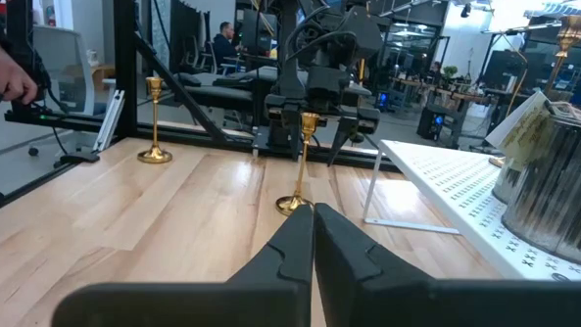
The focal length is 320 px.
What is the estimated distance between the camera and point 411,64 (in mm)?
4633

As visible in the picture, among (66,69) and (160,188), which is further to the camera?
(66,69)

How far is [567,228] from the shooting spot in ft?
0.721

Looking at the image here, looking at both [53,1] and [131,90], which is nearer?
[131,90]

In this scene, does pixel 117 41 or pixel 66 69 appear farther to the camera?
pixel 66 69

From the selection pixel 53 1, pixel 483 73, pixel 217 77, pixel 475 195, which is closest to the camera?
pixel 475 195

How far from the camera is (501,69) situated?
421.0 cm

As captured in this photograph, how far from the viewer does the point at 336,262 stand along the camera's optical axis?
0.074 meters

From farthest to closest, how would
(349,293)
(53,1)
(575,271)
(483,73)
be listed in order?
(483,73) > (53,1) > (575,271) > (349,293)

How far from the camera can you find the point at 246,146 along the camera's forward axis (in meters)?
0.764

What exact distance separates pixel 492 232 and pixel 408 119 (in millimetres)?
4881

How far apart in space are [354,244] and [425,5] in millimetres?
5256

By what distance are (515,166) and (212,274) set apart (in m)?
0.319

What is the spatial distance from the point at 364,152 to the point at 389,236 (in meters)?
0.400

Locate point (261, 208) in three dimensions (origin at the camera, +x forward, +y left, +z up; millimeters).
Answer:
(516, 48, -72)

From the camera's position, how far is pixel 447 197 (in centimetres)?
30.4

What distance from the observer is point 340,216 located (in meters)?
0.094

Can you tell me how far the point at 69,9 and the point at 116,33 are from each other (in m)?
3.298

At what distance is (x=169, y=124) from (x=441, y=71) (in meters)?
4.570

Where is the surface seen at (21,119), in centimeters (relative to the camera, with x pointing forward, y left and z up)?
(71.9, 62.4, 10.1)

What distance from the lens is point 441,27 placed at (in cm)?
444.4

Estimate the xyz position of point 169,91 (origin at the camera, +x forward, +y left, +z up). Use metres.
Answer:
(0.813, 0.313, 0.185)

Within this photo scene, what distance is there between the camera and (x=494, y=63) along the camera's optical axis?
4.244 metres
